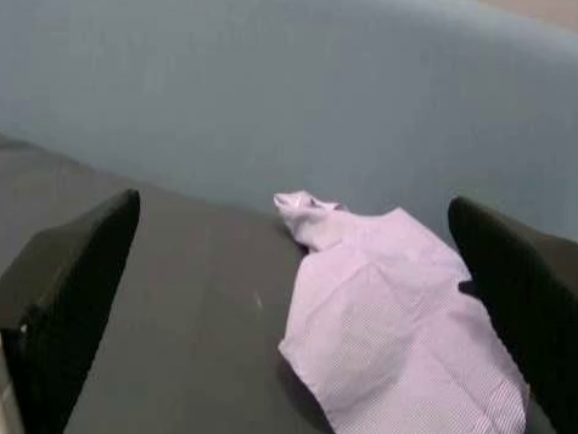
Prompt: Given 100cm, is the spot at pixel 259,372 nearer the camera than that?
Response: Yes

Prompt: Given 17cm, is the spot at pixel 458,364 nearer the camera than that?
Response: No

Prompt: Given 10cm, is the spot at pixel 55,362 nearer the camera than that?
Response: Yes

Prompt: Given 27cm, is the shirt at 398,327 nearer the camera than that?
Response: No

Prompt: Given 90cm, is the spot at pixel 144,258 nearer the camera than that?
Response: Yes

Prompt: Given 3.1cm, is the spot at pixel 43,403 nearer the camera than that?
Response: No

